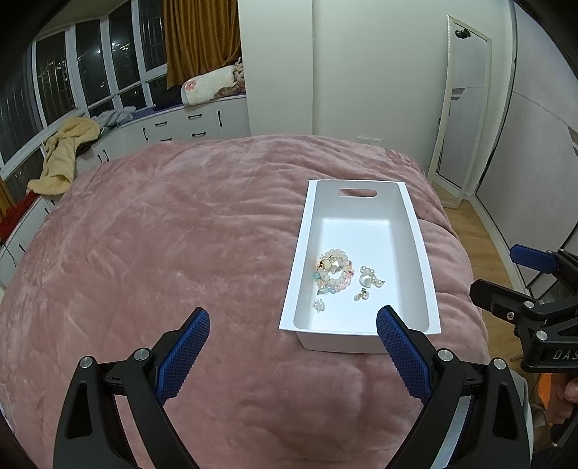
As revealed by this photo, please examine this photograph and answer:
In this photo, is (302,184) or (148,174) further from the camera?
(148,174)

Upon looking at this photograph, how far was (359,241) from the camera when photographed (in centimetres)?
42.0

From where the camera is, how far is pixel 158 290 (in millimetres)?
367

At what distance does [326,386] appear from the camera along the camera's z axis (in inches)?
10.13

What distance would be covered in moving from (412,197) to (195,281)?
0.511 metres

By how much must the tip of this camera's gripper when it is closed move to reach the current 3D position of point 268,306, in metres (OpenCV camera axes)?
(-0.036, 0.058, 0.215)

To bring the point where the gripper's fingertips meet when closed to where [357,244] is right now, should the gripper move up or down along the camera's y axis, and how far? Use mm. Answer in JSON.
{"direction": "up", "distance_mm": 44}

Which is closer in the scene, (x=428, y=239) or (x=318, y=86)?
(x=428, y=239)

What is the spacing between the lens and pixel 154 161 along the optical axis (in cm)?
67.2

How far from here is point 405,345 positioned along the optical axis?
0.076 meters

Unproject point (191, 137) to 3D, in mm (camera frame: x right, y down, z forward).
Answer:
(-835, -927, 1557)

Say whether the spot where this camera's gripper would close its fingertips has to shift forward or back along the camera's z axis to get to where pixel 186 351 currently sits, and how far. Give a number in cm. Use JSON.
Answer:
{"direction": "back", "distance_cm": 5.5}

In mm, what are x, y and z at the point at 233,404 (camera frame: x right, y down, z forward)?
(-82, 221, 251)

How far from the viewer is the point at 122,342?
0.960ft

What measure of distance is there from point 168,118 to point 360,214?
1.827m

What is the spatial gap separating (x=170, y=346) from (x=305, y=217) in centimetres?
29.4

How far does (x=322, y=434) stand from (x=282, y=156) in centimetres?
66.7

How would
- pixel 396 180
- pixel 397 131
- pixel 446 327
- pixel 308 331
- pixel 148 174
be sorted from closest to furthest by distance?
1. pixel 308 331
2. pixel 446 327
3. pixel 396 180
4. pixel 148 174
5. pixel 397 131

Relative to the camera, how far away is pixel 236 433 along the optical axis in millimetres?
224

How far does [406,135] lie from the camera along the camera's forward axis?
3.854ft

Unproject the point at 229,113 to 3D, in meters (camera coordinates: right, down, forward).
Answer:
(-0.454, -1.004, 1.387)

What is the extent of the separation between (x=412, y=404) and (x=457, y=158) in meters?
1.775

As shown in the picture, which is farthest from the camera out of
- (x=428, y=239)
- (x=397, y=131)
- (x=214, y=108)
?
(x=214, y=108)

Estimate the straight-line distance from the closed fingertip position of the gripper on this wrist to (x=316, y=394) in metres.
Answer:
0.205

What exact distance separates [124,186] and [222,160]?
35.3 cm

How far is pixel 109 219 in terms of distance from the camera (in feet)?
1.580
